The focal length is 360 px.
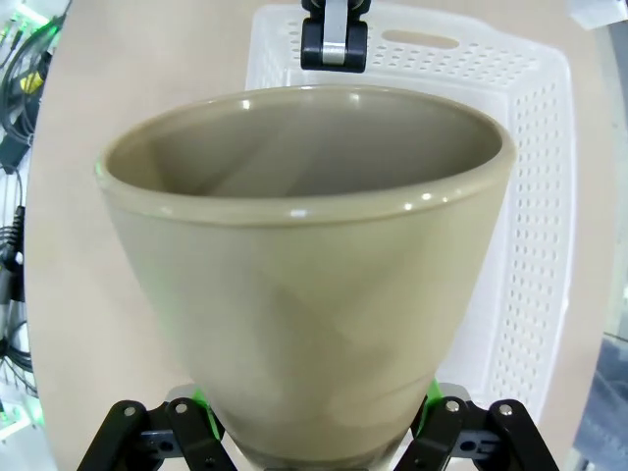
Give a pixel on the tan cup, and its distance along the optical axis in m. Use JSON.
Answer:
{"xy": [305, 266], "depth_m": 0.047}

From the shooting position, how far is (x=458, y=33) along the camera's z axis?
18.1 centimetres

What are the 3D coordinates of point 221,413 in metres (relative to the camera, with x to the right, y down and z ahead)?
(-0.025, 0.044, 0.085)

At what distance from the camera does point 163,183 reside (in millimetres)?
91

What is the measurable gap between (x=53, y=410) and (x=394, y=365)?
1.327ft

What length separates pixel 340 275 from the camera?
49 mm

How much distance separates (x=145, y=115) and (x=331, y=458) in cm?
29.0

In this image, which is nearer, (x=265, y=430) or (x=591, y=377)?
(x=265, y=430)

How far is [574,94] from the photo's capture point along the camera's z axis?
0.841 ft

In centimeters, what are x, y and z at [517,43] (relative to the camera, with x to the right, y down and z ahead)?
(13.2, -13.3, 17.8)

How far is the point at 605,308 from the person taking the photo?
265mm

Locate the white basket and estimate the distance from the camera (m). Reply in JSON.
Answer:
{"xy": [530, 196], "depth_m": 0.242}

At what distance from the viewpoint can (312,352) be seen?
0.191 ft

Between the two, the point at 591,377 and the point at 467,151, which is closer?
the point at 467,151

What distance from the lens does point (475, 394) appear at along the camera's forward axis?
27.2 centimetres

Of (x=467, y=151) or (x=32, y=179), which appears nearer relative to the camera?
(x=467, y=151)

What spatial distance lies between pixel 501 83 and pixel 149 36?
0.310 m

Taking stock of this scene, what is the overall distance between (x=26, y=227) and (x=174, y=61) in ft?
0.723

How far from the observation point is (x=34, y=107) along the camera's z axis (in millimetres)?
390
